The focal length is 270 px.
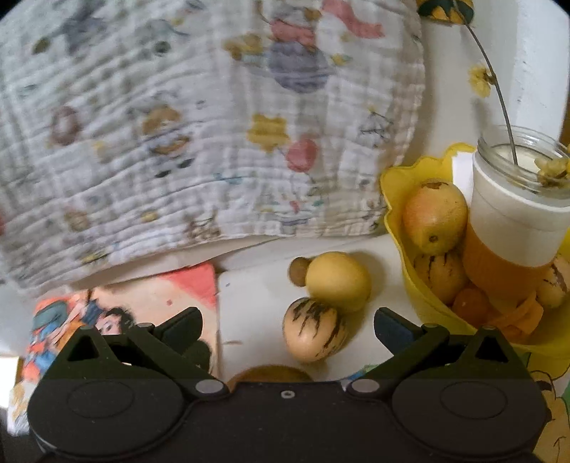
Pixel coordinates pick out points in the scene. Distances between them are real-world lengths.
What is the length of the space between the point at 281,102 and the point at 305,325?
15.9 cm

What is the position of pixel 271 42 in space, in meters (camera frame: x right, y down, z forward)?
(-0.010, -0.121, 0.125)

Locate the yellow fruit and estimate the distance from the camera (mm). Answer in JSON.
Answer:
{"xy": [338, 281], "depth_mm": 211}

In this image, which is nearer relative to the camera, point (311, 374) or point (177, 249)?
point (311, 374)

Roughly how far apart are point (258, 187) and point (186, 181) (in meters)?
0.057

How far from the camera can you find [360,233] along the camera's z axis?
0.851 ft

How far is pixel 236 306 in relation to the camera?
0.882 ft

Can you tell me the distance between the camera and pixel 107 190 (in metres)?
0.183

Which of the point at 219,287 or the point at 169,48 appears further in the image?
the point at 219,287

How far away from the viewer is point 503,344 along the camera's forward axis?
2.40 inches

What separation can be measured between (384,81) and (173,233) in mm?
210

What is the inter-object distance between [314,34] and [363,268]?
0.600ft

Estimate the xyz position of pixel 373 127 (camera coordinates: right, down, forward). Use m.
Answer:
(0.061, -0.084, 0.170)

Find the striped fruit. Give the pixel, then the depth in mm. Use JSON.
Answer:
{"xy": [314, 331], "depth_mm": 190}

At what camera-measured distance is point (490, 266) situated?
140 millimetres

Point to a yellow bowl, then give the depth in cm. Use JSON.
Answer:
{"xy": [392, 199], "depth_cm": 19.6}

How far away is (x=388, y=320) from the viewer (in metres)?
0.113

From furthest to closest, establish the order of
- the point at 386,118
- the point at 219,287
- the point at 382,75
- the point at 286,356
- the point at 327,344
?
the point at 219,287
the point at 286,356
the point at 327,344
the point at 386,118
the point at 382,75

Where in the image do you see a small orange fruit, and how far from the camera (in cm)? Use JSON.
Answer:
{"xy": [470, 303], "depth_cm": 16.2}

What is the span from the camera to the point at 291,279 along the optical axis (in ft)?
0.898

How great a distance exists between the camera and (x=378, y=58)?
0.131 meters

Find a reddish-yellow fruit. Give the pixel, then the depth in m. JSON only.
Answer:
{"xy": [434, 217], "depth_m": 0.172}

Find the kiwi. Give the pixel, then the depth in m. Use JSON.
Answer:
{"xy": [270, 373], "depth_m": 0.176}
